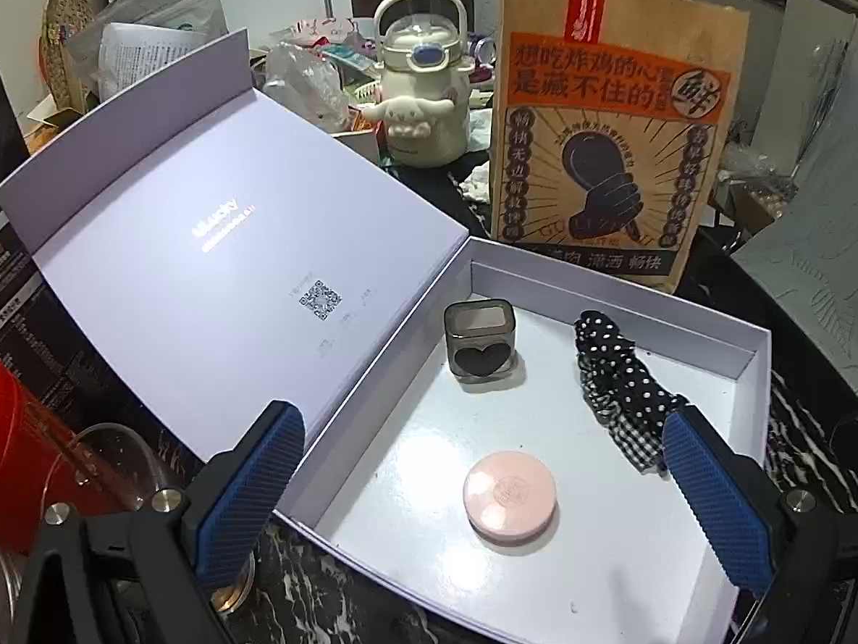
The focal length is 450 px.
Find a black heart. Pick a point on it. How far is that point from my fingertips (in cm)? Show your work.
Where the fingertips would meet: pixel (479, 394), depth ≈ 13.1 cm
Black heart: pixel (483, 360), depth ≈ 27.8 cm
Ahead = object depth - fingertip depth = 27.8 - 13.1 = 14.7 cm
Right of the fingertips ≈ 0.2 cm
Down from the fingertips ≈ 1.7 cm
Straight-line distance = √(ahead² + right² + down²) = √(14.7² + 0.2² + 1.7²) = 14.8 cm
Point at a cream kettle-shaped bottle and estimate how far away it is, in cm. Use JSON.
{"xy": [421, 100], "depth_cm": 40.5}
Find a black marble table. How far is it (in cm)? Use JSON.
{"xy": [352, 643], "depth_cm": 17.2}
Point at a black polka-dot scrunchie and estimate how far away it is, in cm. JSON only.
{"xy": [620, 390], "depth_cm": 24.4}
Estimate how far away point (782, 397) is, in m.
0.271
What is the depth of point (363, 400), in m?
0.238
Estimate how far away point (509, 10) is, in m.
0.205
